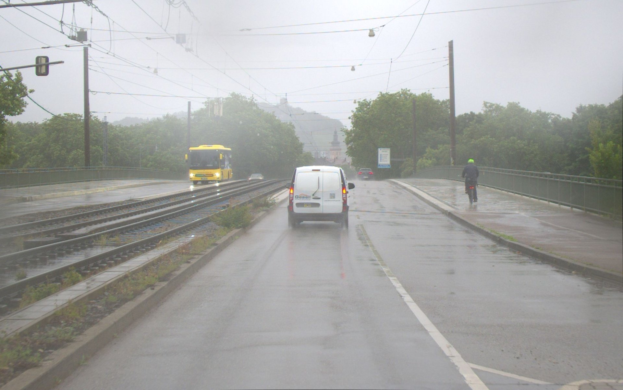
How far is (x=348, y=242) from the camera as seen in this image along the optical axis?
102ft

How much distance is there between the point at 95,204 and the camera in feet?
141

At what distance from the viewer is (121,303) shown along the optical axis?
478 inches

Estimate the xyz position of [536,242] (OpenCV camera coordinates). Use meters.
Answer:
(4.82, 1.08, 23.54)

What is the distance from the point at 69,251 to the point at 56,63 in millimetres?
24652

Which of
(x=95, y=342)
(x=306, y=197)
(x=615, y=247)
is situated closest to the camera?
(x=95, y=342)

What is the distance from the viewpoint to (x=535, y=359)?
9506mm

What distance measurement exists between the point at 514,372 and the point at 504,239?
18189mm

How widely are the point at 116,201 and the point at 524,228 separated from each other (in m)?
21.7

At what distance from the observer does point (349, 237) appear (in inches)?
1220

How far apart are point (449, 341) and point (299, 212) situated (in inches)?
817

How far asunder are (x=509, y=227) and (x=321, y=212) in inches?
210

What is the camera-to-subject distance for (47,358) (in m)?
8.45

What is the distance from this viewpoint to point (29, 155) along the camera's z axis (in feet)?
217

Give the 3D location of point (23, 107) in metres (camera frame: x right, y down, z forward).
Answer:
(-16.05, -4.66, 62.34)

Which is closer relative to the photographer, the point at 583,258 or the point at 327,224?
the point at 583,258

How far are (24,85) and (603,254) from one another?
4751 centimetres

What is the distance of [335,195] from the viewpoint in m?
31.0

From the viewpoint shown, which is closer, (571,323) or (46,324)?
(46,324)

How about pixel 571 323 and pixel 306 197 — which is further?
pixel 306 197

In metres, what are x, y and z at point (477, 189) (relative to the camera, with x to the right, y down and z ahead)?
(6.71, -0.05, 44.35)

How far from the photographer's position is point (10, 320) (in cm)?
1027

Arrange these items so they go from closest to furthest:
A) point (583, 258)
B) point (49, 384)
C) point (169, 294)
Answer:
point (49, 384), point (169, 294), point (583, 258)
